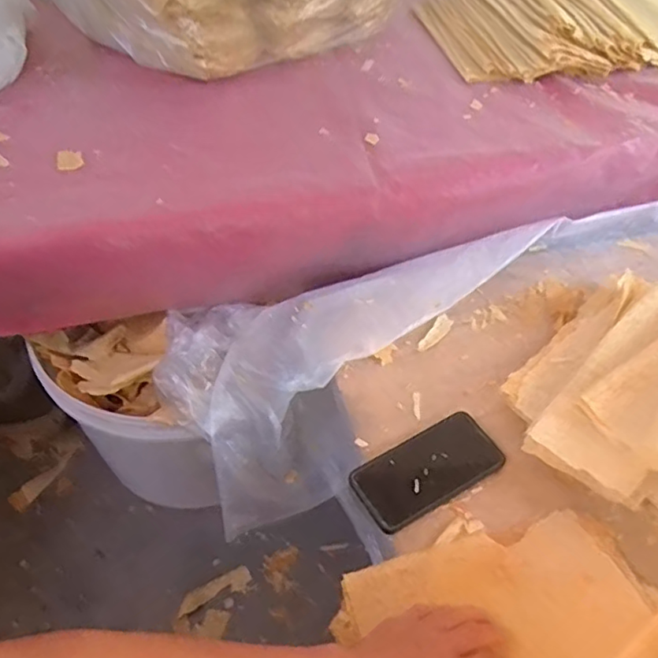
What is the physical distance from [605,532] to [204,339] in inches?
18.85

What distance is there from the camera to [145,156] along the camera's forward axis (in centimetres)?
80.7

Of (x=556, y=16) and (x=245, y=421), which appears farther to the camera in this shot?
(x=556, y=16)

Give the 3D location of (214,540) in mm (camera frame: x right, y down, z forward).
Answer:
(-220, 408, 1088)

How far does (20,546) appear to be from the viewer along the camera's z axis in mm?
1040

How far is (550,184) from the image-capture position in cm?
81.8

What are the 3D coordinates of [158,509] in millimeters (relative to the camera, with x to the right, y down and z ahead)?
(-337, 357, 1112)

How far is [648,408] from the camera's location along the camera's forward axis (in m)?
0.637

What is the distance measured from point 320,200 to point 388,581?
45.5cm

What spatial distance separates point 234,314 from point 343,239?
0.192 metres

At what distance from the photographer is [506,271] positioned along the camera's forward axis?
2.817ft

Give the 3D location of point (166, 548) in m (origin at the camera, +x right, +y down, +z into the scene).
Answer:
(-0.307, 0.416, 1.061)

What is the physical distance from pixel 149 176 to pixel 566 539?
2.210 feet

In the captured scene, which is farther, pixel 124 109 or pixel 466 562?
pixel 124 109

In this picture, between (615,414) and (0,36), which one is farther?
(0,36)

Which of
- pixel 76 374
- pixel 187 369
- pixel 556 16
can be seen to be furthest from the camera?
pixel 556 16

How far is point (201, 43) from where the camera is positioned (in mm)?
828

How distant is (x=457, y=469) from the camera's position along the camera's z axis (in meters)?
0.653

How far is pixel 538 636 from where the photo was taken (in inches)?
22.28

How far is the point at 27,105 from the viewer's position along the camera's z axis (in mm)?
885

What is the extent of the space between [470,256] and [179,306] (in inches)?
16.38

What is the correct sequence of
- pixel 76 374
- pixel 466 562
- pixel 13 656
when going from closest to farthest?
pixel 13 656 → pixel 466 562 → pixel 76 374

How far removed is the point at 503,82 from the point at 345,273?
1.244 ft
